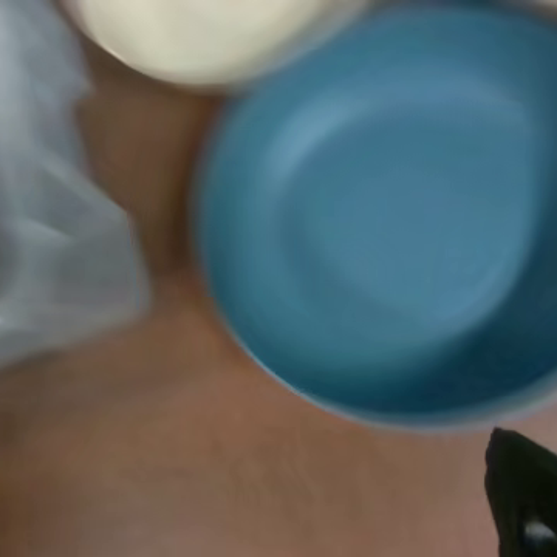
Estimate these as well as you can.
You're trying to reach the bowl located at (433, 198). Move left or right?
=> Right.
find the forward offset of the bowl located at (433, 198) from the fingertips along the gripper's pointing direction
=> 0.190 metres.
